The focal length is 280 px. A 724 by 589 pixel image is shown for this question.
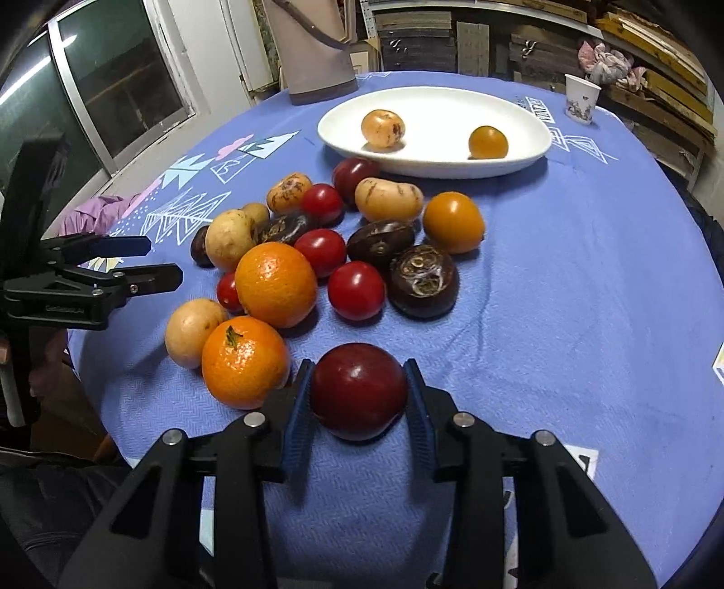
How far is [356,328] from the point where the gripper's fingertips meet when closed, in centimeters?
3.0

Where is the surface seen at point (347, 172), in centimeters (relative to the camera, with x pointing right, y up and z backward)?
(-0.8, 9.4, -19.4)

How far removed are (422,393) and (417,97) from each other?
40.1cm

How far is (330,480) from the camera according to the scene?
0.104m

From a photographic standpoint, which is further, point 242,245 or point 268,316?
point 242,245

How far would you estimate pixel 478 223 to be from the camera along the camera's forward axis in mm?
148

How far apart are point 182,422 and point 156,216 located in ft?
1.024

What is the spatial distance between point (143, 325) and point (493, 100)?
47.7 cm

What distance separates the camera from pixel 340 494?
0.326 ft

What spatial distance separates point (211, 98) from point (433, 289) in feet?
5.362

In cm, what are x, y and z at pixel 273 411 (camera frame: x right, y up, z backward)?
(-2.7, -3.7, -8.2)

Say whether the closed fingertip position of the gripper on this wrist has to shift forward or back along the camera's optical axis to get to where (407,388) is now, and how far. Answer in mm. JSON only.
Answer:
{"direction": "back", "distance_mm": 24}

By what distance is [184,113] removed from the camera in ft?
3.381

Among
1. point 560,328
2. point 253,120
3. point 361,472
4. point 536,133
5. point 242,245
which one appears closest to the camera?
point 361,472

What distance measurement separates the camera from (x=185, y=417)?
132 millimetres

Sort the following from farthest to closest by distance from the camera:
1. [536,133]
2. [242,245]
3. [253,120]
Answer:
[253,120] → [536,133] → [242,245]

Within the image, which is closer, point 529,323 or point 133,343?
point 529,323

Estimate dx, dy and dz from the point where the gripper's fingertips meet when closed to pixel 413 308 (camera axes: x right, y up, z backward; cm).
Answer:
(2.7, 3.1, -1.0)

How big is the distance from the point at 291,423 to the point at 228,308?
0.360ft

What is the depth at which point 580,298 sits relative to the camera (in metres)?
0.132

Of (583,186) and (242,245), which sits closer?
(242,245)

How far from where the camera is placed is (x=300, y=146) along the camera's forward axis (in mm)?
324

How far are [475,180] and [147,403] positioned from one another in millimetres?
312

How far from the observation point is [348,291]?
0.139 meters

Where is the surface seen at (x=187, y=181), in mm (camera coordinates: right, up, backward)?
(-272, 187, -354)

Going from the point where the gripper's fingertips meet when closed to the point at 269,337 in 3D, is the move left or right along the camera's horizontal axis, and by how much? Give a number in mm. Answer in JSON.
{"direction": "left", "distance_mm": 41}

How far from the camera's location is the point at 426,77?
0.485 meters
